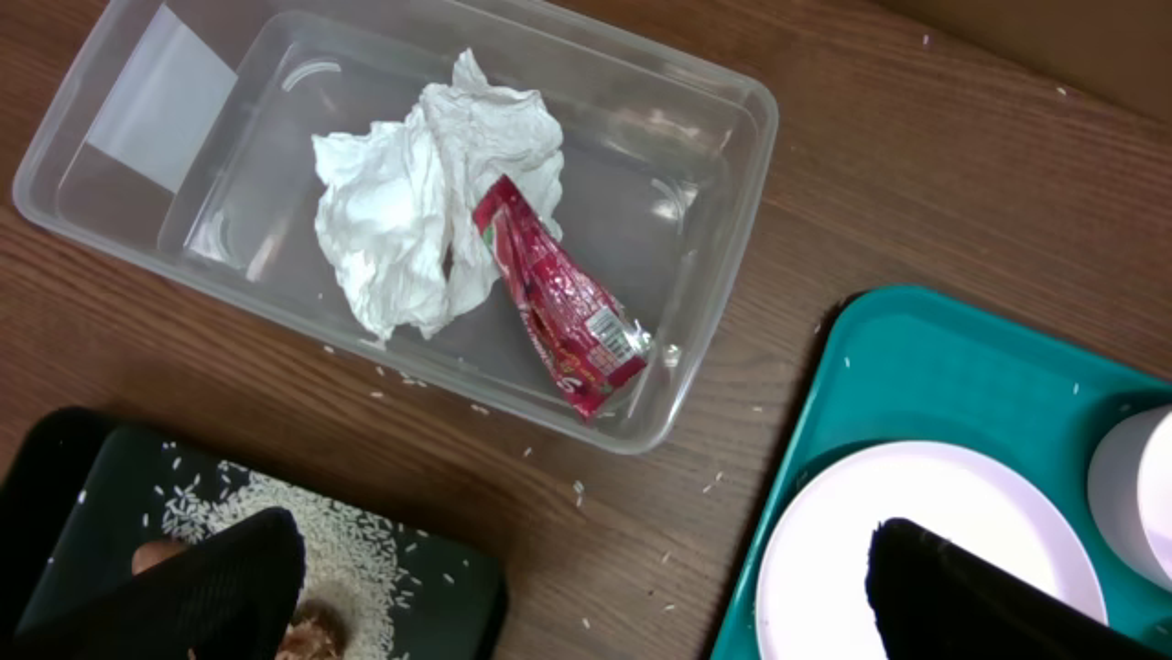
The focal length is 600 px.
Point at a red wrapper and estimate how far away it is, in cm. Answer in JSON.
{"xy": [592, 345], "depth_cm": 34.3}
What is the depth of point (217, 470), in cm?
34.6
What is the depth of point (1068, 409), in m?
0.357
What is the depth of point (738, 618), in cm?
33.2
